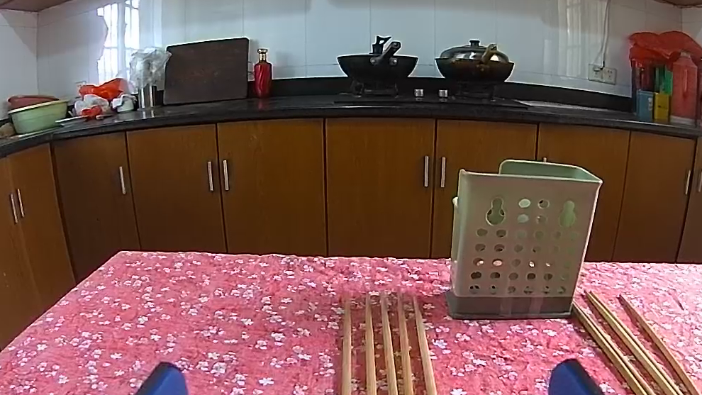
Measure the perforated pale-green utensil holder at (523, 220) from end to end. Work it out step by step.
Physical size ≈ 15.6 cm
Edges: (518, 317), (529, 161)
Size in pixels = sqrt((529 - 518)^2 + (317 - 161)^2) = 156 px
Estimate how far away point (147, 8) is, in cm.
175.0
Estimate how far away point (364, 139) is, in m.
1.463
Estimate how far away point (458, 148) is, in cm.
148.1
